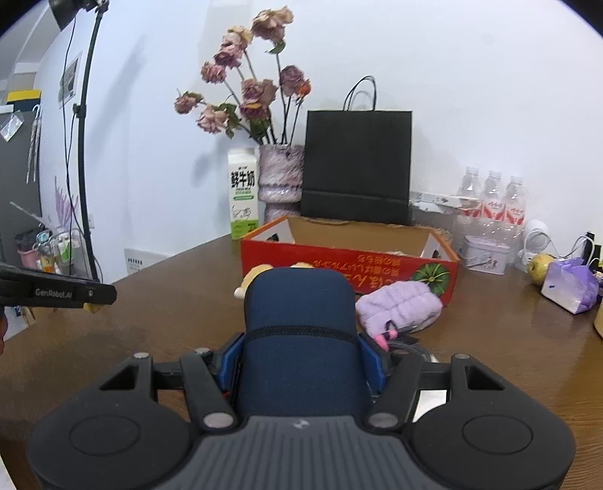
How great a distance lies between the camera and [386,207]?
1.920 ft

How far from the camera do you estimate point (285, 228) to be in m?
0.60

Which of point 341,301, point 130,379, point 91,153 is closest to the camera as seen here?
point 130,379

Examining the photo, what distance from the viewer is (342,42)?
1.882 feet

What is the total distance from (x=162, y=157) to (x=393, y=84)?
856mm

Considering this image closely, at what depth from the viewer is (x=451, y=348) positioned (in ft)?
0.92

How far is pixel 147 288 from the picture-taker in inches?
16.35

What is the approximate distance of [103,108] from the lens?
0.98 meters

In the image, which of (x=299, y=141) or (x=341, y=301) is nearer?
(x=341, y=301)

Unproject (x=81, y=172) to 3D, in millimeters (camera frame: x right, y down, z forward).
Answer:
(-668, -303, 613)

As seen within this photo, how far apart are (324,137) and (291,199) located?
0.17 meters

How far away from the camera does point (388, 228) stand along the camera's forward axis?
1.874 feet

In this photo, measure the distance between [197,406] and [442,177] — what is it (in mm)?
724

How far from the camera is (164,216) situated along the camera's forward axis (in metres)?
1.02

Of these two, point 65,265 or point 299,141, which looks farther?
point 65,265

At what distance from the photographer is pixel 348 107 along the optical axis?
642 millimetres

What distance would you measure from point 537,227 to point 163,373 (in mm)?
745

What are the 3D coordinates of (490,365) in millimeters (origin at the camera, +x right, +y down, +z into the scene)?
(205, 102, 243)

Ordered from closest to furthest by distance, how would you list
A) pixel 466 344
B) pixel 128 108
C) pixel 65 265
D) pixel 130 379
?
pixel 130 379 → pixel 466 344 → pixel 128 108 → pixel 65 265

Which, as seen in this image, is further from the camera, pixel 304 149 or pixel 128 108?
pixel 128 108

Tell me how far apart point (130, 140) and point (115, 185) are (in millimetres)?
249

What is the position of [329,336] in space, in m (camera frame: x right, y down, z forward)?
(0.012, 0.030, 0.126)

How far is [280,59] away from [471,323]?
0.82 m
